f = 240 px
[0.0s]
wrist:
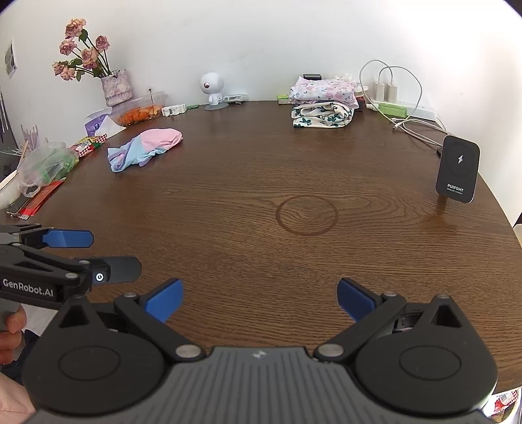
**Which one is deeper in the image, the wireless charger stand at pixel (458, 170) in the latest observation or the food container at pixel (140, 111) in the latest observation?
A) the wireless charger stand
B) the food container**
B)

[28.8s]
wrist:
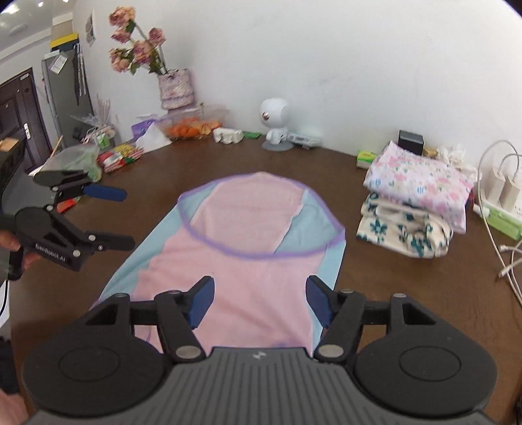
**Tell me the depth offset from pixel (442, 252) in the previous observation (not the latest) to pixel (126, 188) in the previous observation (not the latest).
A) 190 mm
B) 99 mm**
A)

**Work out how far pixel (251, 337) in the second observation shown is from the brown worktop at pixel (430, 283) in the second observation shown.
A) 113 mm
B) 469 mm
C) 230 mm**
C)

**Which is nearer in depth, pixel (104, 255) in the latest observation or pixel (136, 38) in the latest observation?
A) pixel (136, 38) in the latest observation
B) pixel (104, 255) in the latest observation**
B)

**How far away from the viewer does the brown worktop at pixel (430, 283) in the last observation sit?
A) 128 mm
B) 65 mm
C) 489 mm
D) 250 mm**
D)

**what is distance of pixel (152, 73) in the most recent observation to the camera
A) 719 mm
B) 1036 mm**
B)

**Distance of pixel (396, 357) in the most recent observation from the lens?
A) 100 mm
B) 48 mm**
B)

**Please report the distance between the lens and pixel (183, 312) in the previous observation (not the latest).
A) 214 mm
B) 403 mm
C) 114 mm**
A)

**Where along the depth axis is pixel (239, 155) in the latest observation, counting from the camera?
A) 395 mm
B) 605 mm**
B)

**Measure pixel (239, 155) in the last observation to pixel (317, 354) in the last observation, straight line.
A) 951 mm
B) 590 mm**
B)

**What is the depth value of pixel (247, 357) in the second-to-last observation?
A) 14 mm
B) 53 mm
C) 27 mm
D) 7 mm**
B)

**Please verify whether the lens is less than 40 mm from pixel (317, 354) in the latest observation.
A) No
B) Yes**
A)

